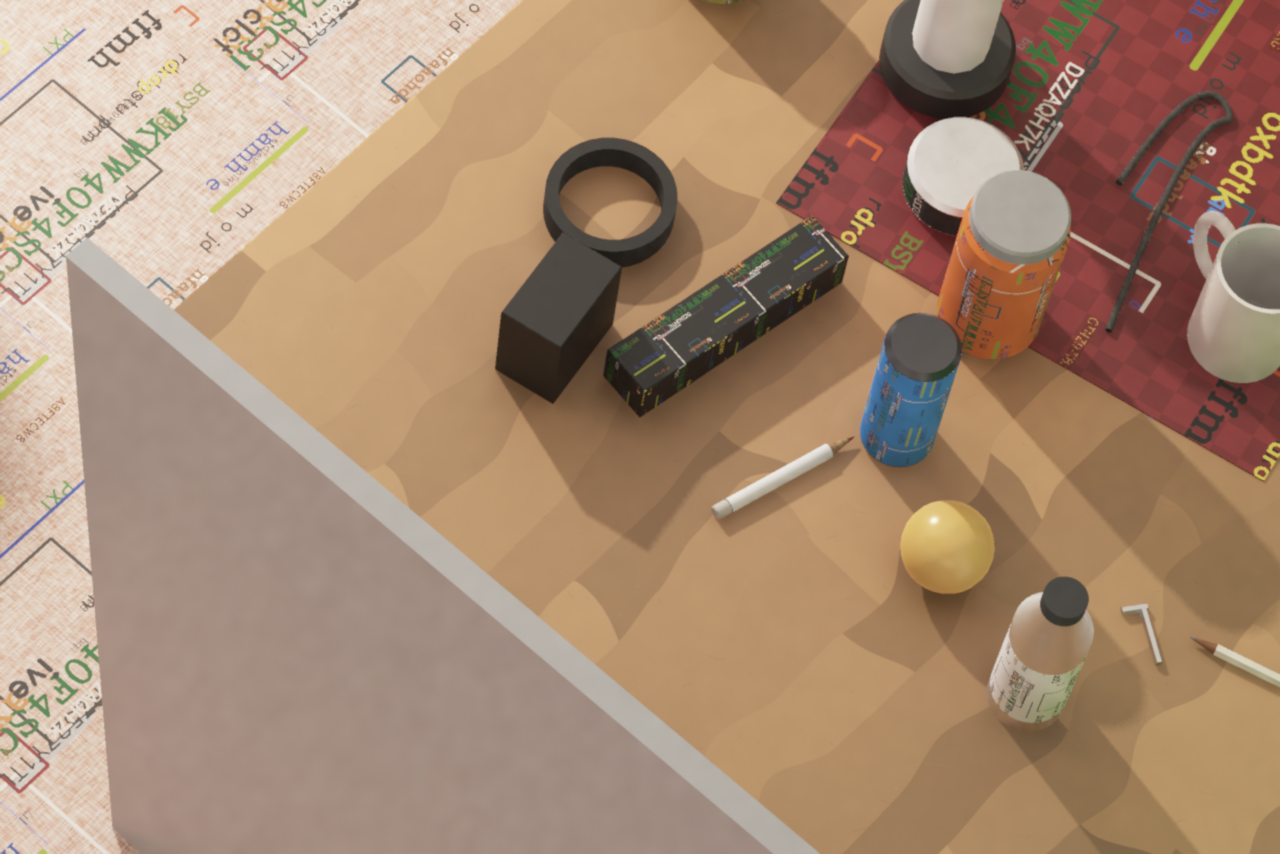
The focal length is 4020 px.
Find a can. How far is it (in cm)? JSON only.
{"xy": [954, 168], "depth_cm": 290.0}
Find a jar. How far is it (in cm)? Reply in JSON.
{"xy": [1005, 263], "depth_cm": 275.3}
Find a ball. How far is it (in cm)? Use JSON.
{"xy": [947, 547], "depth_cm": 272.8}
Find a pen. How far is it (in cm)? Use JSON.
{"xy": [777, 478], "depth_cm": 279.9}
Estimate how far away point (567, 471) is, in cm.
279.9
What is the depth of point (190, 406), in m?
2.68
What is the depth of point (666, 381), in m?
2.80
